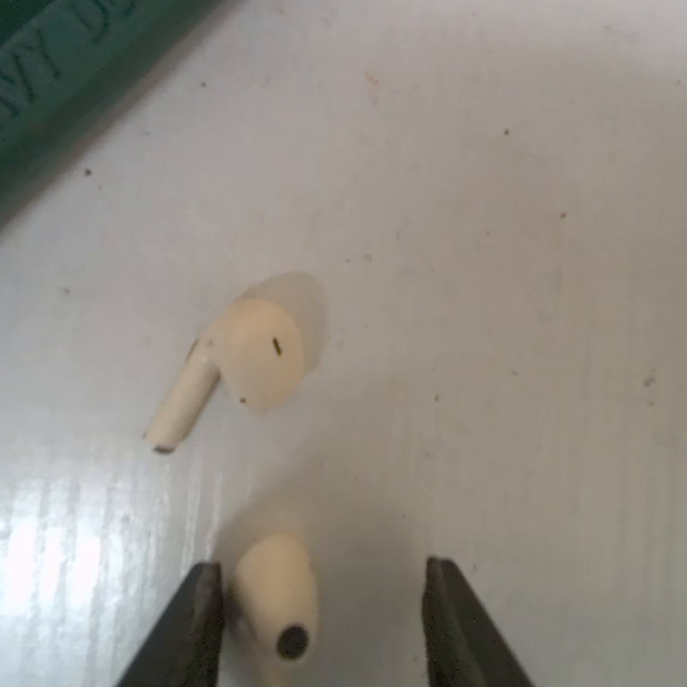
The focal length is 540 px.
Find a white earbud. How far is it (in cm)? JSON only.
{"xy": [275, 595], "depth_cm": 9.4}
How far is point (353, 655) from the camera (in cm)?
10.0
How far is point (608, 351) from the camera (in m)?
0.10
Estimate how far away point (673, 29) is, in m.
0.11
